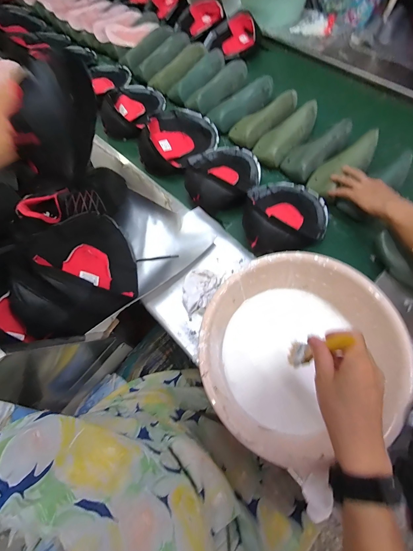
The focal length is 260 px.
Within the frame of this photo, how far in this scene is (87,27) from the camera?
112.4 cm

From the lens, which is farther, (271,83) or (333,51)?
(333,51)

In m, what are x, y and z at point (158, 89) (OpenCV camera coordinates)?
(-0.167, -0.662, 0.949)

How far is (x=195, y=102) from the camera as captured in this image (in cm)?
85.6

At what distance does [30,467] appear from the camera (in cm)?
19.8

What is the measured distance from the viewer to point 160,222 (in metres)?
0.663

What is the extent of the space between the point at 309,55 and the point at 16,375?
4.456 feet

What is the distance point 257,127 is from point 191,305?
0.581 meters

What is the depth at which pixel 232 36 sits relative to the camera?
102.4 cm

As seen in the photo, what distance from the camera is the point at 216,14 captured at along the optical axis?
109.1 cm

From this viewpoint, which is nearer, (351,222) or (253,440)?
(253,440)

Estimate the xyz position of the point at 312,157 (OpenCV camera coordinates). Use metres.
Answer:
(0.290, -0.322, 0.708)

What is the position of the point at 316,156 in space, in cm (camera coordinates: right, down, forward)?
(30.3, -32.6, 70.7)

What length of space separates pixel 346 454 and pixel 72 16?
1.667m

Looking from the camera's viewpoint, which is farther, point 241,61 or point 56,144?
point 241,61

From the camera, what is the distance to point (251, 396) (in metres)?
0.496

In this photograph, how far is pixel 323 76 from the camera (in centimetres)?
96.9

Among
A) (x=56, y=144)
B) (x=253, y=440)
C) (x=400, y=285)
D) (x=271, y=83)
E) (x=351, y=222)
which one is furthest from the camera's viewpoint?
(x=271, y=83)

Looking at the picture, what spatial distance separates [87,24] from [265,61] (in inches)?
29.70

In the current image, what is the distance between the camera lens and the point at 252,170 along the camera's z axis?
733 millimetres

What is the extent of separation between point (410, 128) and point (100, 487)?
1130 millimetres

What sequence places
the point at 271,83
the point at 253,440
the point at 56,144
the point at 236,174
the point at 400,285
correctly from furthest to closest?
1. the point at 271,83
2. the point at 236,174
3. the point at 400,285
4. the point at 56,144
5. the point at 253,440

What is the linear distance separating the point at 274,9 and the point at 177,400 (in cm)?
141.7
